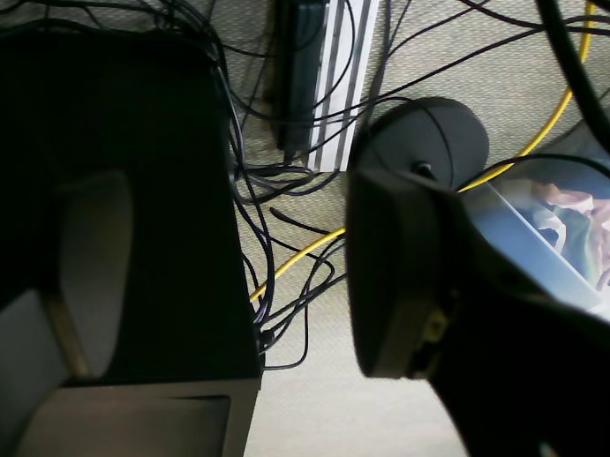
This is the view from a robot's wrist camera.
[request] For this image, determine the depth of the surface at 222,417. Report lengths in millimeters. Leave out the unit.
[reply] 262
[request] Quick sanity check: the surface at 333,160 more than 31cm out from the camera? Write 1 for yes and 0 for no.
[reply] 1
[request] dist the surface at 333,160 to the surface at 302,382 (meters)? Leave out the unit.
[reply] 0.590
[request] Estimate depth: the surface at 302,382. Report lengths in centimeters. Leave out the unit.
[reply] 108.6
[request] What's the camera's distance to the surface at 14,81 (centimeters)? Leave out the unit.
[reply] 44.0
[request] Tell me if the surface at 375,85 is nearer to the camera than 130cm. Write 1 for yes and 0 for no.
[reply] 1
